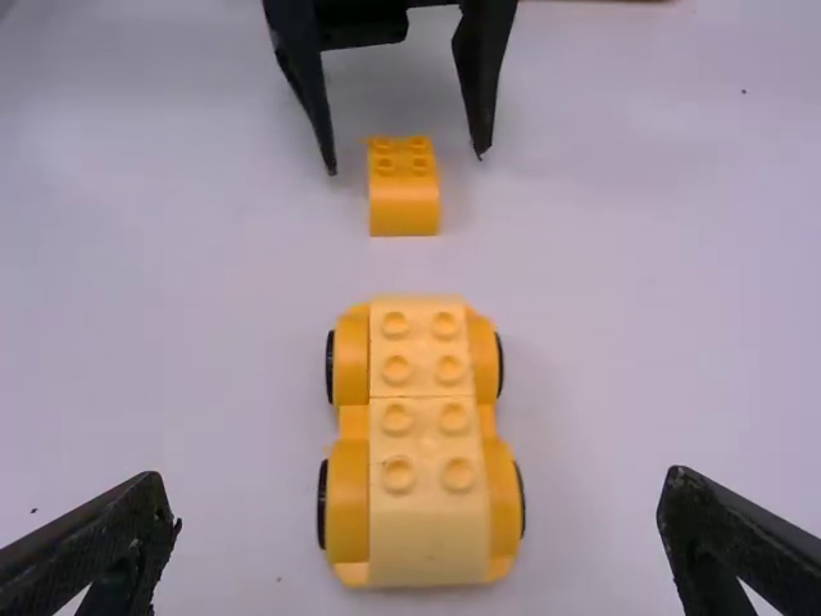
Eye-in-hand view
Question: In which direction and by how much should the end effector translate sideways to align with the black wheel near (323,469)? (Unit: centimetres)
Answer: left 2.8

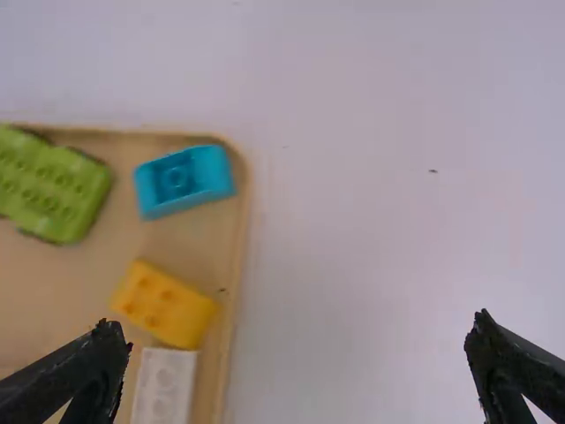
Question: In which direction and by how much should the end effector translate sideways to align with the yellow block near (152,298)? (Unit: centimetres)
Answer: left 8.3

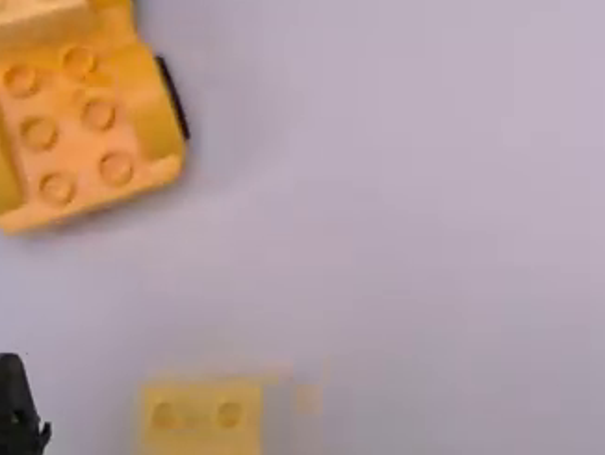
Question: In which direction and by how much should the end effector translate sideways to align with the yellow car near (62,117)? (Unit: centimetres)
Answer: left 8.8

